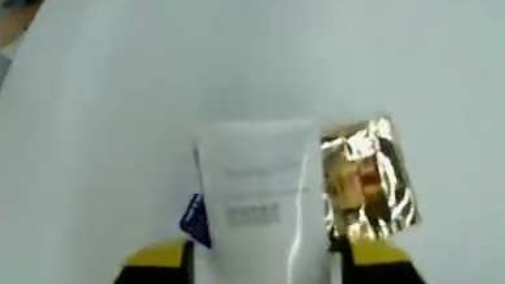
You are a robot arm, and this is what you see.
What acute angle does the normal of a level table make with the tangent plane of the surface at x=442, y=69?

Around 90°

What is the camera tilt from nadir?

Around 18°

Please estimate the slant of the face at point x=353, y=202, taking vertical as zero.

Around 89°

